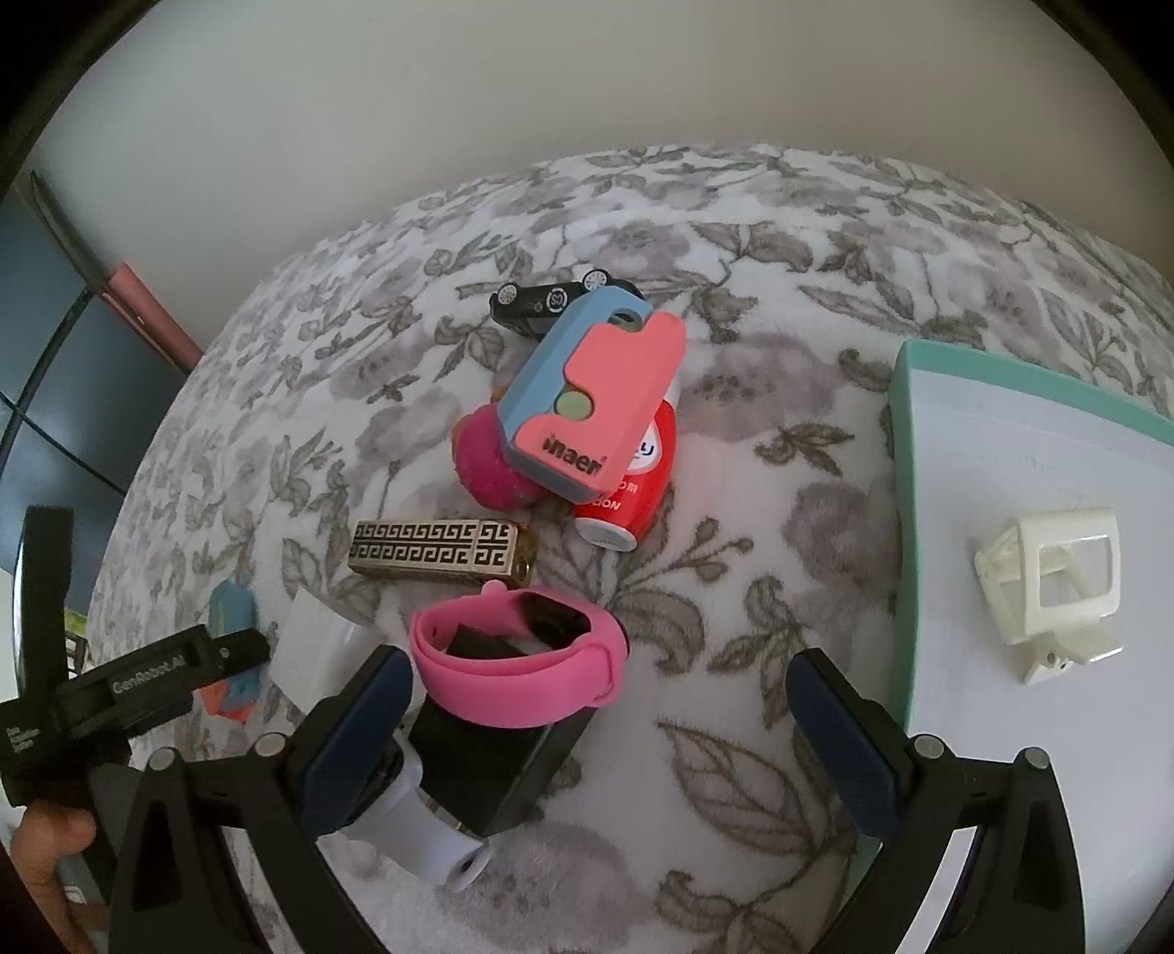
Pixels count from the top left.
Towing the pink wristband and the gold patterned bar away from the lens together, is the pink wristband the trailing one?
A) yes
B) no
A

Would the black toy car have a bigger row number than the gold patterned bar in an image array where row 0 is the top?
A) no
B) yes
A

